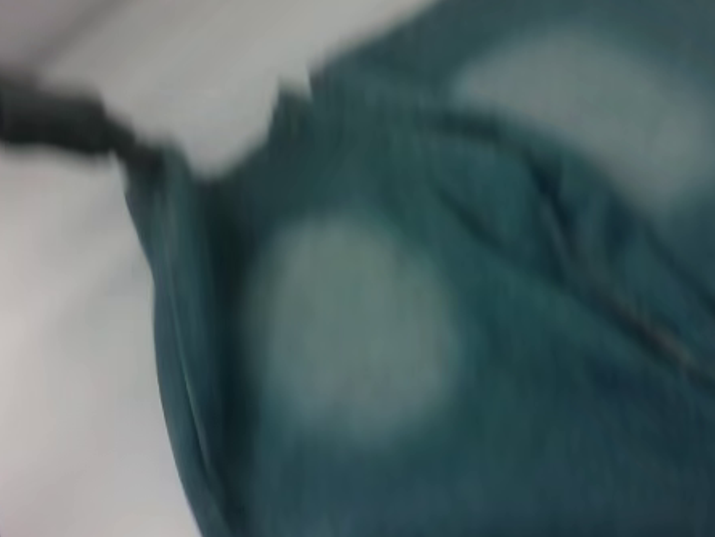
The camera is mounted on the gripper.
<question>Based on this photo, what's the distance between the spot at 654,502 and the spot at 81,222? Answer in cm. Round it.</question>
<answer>45 centimeters.</answer>
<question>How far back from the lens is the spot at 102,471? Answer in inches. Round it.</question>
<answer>19 inches.</answer>
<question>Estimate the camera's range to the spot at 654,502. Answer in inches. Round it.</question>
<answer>13 inches.</answer>
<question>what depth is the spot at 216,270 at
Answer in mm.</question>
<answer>537 millimeters.</answer>
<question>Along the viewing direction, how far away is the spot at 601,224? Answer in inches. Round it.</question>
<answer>16 inches.</answer>
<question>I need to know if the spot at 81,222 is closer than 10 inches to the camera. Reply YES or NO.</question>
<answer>NO.</answer>
